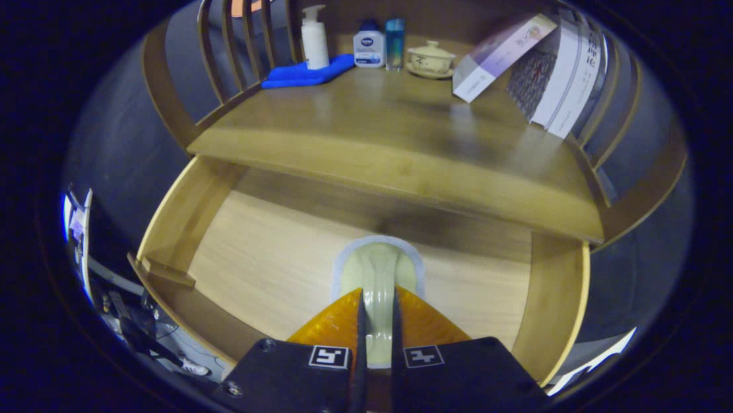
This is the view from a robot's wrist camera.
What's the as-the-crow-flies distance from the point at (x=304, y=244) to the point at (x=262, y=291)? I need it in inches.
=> Straight line: 3.7 in.
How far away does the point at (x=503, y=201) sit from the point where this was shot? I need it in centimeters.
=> Approximately 14.3 cm.
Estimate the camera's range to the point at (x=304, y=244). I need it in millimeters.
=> Around 262 mm.
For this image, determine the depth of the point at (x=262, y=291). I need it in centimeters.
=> It's 22.6 cm away.
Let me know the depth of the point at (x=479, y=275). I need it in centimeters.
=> 22.0 cm.
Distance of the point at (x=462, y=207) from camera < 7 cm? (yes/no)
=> no
